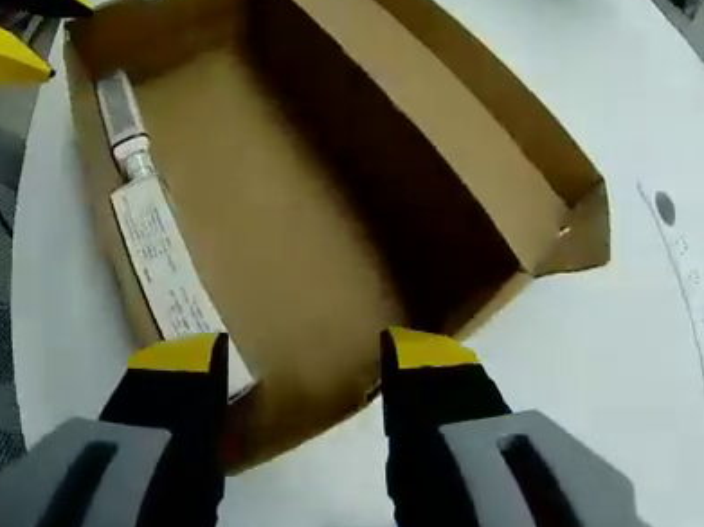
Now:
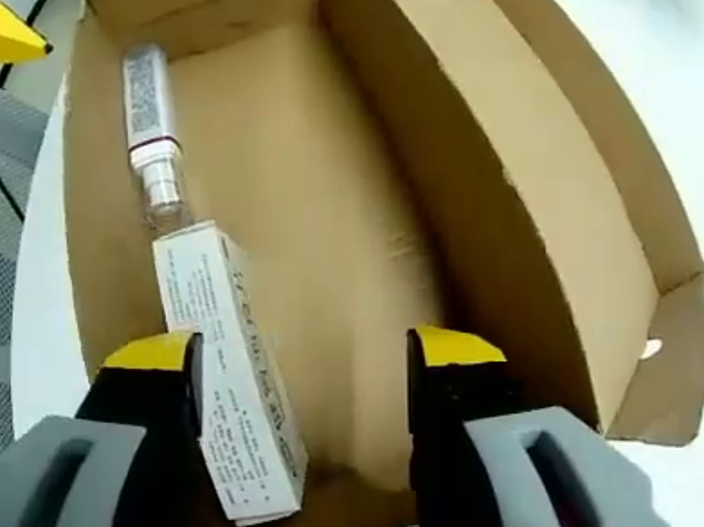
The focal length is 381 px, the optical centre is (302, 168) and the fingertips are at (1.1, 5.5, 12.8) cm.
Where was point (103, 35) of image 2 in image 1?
[81, 62]
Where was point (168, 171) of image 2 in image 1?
[147, 159]
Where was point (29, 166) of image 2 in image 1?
[11, 186]
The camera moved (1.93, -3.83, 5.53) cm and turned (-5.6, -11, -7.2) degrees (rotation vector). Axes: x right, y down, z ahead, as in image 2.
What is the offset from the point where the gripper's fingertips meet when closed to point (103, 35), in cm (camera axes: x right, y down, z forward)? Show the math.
Match in image 1: (81, 62)
Lens distortion: too large to triangulate
Depth ~ 20.7 cm
Right of the camera ~ -12.6 cm
Down from the camera ~ -8.5 cm
From the fingertips = (right, down, depth) - fingertips = (-12.6, -8.5, 20.7) - (1.1, 5.5, 12.8) = (-13.7, -14.0, 7.9) cm
Would the fingertips close on that exact spot? no
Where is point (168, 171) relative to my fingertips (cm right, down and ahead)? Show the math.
Match in image 1: (147, 159)
Lens distortion: too large to triangulate
Depth ~ 20.0 cm
Right of the camera ~ -7.3 cm
Down from the camera ~ 0.2 cm
From the fingertips = (right, down, depth) - fingertips = (-7.3, 0.2, 20.0) - (1.1, 5.5, 12.8) = (-8.4, -5.3, 7.2) cm
Would the fingertips close on that exact spot? no
